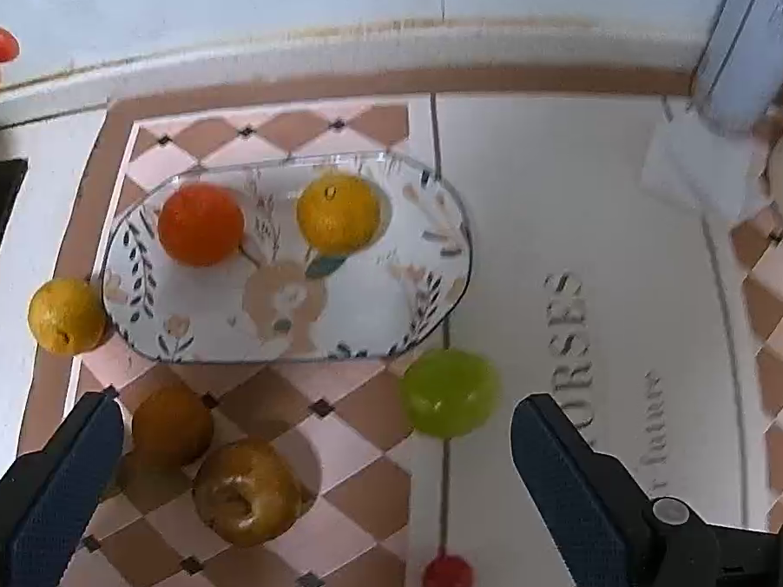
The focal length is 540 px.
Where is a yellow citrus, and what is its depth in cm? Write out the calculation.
Location: (338, 212)
Edges: (301, 231), (375, 194)
Apparent size = sqrt((375 - 301)^2 + (231 - 194)^2) = 83 px
Real size ≈ 5.6 cm
Depth = focal length * real size / apparent size = 540 * 5.6 / 83 = 36.4 cm
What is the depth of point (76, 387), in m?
0.39
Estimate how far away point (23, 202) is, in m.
0.50
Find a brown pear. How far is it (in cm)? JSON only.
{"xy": [246, 491], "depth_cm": 28.5}
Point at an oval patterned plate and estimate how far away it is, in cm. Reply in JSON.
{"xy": [431, 270], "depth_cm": 37.1}
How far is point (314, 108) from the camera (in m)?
0.47
